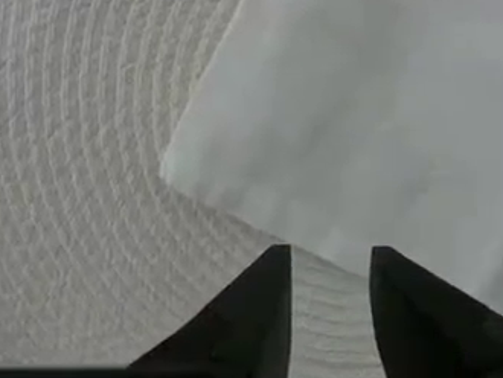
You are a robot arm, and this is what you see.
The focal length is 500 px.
What's the left-right separation from the fingertips to the white cloth near 445,23?
[A] left 4.1 centimetres
[B] right 4.1 centimetres
B
Along the tool's pointing axis, how far past the tip is the white cloth near 445,23?
[A] 13.1 centimetres
[B] 7.0 centimetres
B
How far above or below the gripper's pointing line is the white cloth near 445,23 in the wrist camera image?
[A] down 4.9 centimetres
[B] up 4.9 centimetres
B
